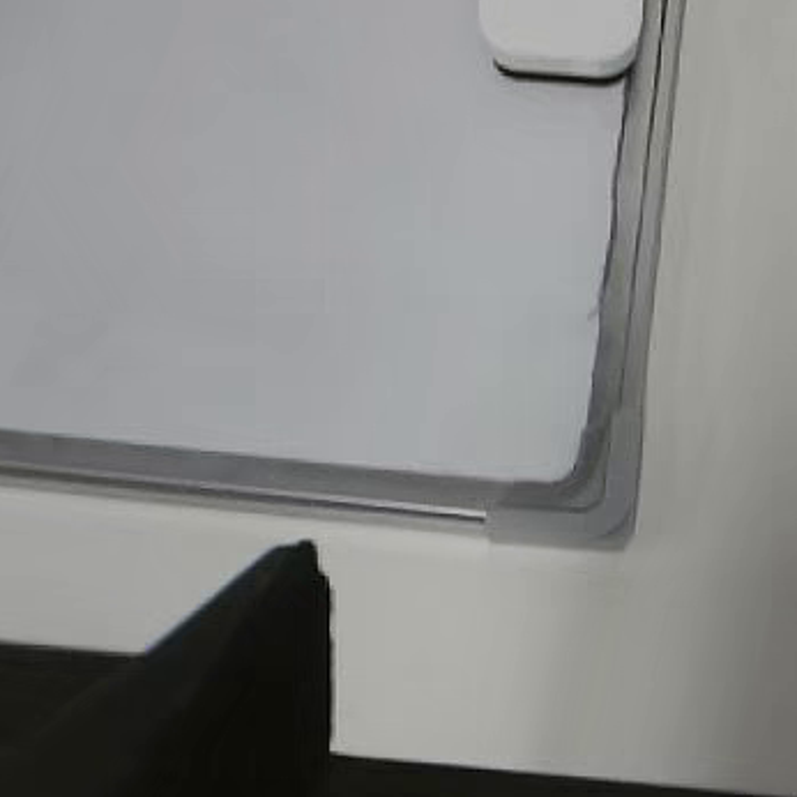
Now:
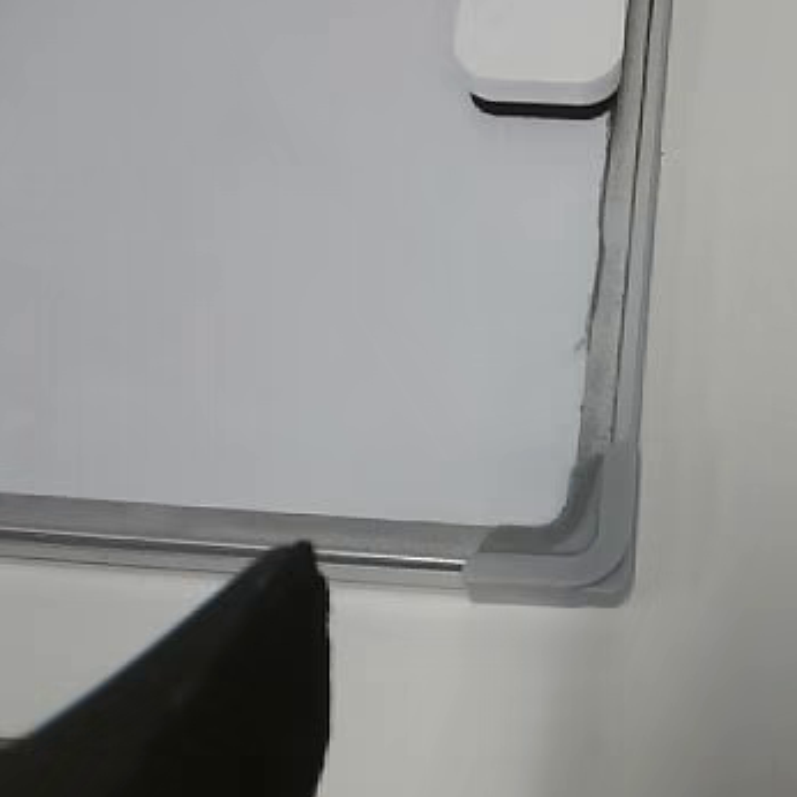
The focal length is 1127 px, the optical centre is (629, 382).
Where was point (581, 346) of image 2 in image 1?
[594, 315]
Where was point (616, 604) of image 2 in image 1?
[621, 550]
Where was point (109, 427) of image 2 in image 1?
[165, 376]
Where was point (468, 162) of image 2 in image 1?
[490, 127]
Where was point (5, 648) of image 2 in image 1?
[83, 574]
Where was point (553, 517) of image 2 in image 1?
[565, 474]
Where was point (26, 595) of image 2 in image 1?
[99, 527]
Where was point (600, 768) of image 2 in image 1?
[600, 694]
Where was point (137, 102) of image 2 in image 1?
[175, 52]
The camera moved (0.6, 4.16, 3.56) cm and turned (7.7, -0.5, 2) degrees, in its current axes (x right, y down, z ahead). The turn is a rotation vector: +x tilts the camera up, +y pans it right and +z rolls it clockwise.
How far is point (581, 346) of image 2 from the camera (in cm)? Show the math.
Same point in image 1: (594, 315)
Lens distortion: small
Without the rotation = (594, 315) rotated by (-7.7, 0.5, -2) degrees = (604, 468)
Disparity in y = 468 - 346 = 122 px
Pixels from centre = 468 - 382 = 86 px
Depth = (focal length * move down - pixels from centre * move ahead) / disparity = (1127 * 4.16 - 86 * 3.56) / 122 = (4688.32 - 306.16) / 122 = 4382.16 / 122 = 35.9 cm
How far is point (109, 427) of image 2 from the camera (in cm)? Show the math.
Same point in image 1: (165, 376)
Lens distortion: small
Without the rotation = (165, 376) rotated by (-7.7, 0.5, -2) degrees = (175, 544)
Disparity in y = 544 - 427 = 117 px
Pixels from centre = 544 - 382 = 162 px
Depth = (focal length * move down - pixels from centre * move ahead) / disparity = (1127 * 4.16 - 162 * 3.56) / 117 = (4688.32 - 576.72) / 117 = 4111.6 / 117 = 35.1 cm
